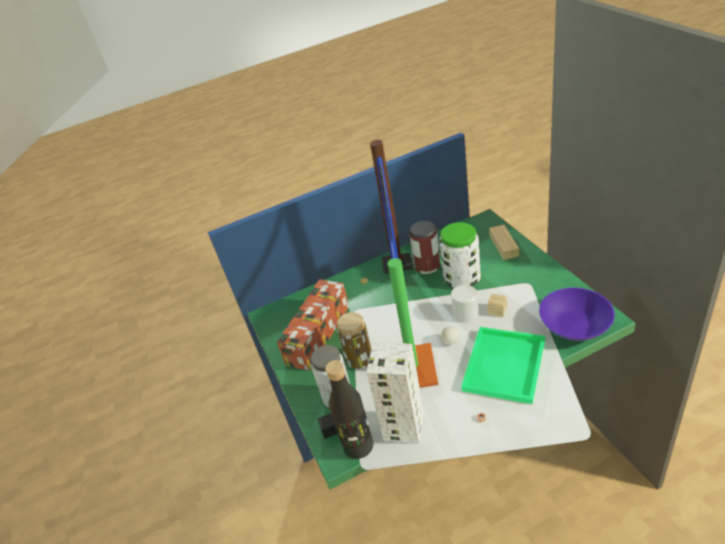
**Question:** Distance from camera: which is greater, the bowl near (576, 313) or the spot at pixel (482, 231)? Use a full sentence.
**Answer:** Out of the bowl near (576, 313) and the spot at pixel (482, 231), the one further from the camera is the spot at pixel (482, 231).

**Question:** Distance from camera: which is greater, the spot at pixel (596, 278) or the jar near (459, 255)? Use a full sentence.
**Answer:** Out of the spot at pixel (596, 278) and the jar near (459, 255), the one further from the camera is the spot at pixel (596, 278).

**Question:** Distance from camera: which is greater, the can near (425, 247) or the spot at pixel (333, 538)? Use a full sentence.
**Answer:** Out of the can near (425, 247) and the spot at pixel (333, 538), the one further from the camera is the spot at pixel (333, 538).

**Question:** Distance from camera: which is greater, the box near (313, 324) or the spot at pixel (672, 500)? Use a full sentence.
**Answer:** Out of the box near (313, 324) and the spot at pixel (672, 500), the one further from the camera is the spot at pixel (672, 500).

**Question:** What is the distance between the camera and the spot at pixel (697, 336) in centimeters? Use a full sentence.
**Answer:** The spot at pixel (697, 336) lies at roughly 141 cm from the camera.

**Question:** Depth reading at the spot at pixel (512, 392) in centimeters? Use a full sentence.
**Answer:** From the look of it, the spot at pixel (512, 392) is 118 cm from the camera.

